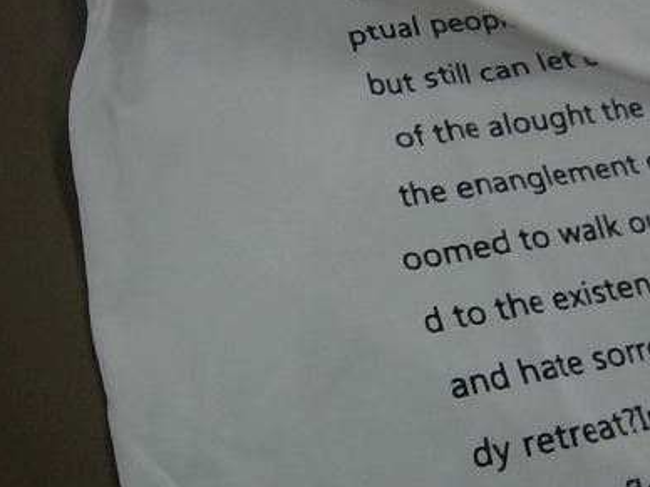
How much extra depth does the surface at (166, 128) have over the surface at (15, 424), in cm? Round it. roughly 4 cm
How far away from the viewer does the surface at (124, 318) sit, in cm? Round it. roughly 24 cm
Give the depth of the surface at (580, 276) relative to the camera. Give it in cm. Round it. roughly 28 cm
If I'm looking through this camera, how far away is the surface at (402, 193), in cm? Round it. roughly 28 cm
